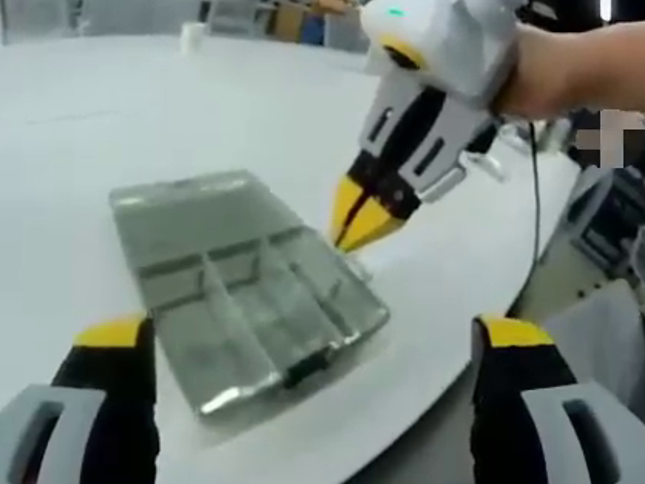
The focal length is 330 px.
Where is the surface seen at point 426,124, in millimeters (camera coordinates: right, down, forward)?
(69, -75, 198)

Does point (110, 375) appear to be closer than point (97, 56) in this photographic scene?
Yes

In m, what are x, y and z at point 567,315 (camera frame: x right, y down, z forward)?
(0.237, 0.084, 0.250)

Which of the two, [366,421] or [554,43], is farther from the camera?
[366,421]

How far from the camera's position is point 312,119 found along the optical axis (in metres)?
0.610

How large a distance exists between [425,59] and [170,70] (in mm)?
698

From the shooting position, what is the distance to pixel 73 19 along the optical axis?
33.20 inches

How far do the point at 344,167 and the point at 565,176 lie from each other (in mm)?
1023

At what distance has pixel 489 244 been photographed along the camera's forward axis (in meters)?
0.467

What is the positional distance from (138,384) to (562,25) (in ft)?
19.371

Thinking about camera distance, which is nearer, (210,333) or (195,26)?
(210,333)

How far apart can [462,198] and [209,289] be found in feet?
1.538

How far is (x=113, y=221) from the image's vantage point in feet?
0.940

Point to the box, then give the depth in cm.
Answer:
(249, 285), 26.5 cm

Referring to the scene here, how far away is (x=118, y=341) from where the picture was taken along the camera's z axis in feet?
0.276

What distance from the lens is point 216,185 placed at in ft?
1.142

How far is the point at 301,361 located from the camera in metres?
0.207

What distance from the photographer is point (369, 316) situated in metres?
0.252
